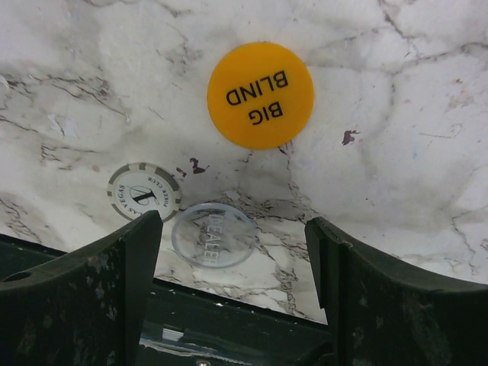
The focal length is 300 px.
* **TCP-closest the orange BIG BLIND button or the lid at (214,235):** The lid.
